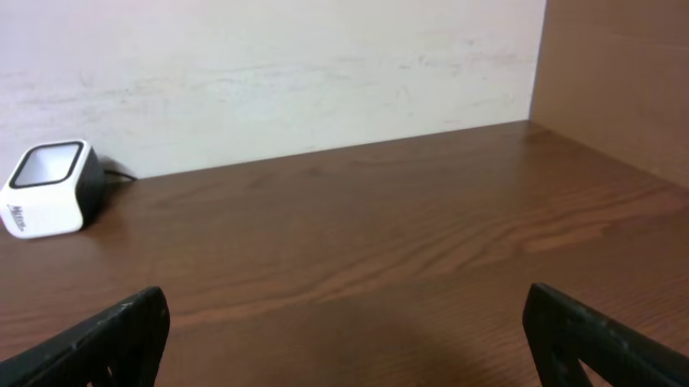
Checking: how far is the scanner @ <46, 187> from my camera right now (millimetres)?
Approximately 419 millimetres
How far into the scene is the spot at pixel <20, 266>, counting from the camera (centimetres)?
Approximately 39.5 centimetres
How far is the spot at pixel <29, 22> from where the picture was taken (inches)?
Approximately 17.6 inches
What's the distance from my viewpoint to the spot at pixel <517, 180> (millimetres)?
Approximately 482 millimetres
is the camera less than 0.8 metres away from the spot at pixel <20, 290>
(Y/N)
Y
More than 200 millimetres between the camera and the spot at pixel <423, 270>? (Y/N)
Y
